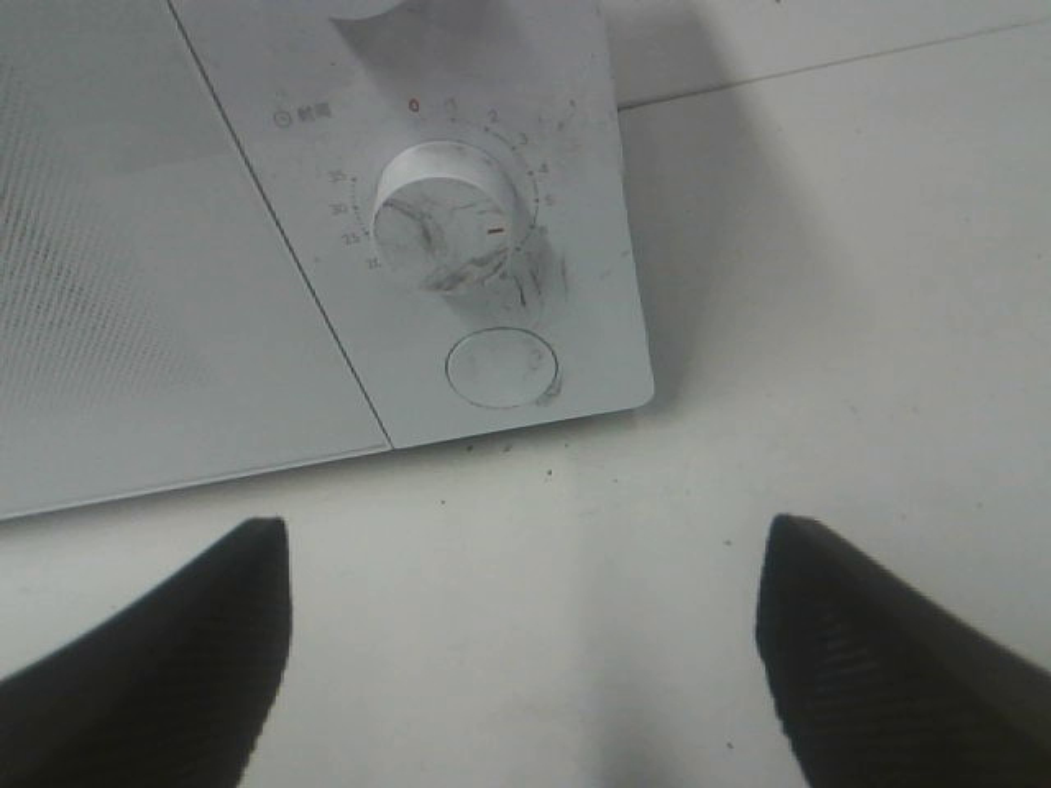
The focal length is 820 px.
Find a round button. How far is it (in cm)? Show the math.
Position in the image: (501, 368)
Edges: (447, 368), (557, 368)
Size in pixels = 557 − 447 = 110 px
Real size ≈ 3.5 cm
Distance = focal length × real size ÷ size in pixels = 820 × 3.5 ÷ 110 = 26.1 cm
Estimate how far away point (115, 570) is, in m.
0.30
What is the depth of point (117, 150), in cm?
20.9
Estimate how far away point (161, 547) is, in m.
0.30
